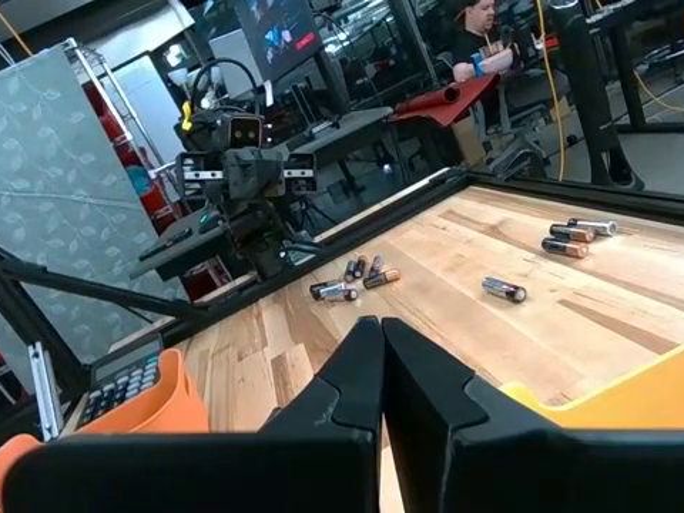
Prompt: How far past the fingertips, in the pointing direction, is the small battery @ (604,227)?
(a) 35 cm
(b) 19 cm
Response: a

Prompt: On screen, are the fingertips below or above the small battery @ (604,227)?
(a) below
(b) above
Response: a

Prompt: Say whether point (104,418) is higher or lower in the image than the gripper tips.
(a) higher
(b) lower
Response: b

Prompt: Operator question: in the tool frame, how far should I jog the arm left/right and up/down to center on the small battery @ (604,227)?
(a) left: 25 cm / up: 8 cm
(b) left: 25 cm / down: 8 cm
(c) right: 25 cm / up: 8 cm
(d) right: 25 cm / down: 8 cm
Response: d

